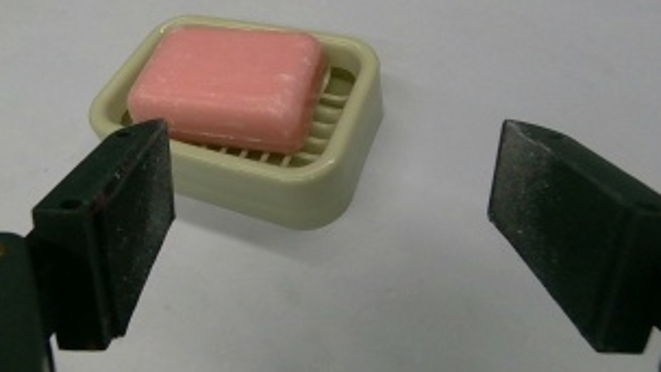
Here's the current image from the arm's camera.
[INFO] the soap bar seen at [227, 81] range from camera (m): 0.194
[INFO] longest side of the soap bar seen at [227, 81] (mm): 76
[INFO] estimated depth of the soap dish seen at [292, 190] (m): 0.179
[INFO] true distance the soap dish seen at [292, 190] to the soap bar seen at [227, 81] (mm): 53
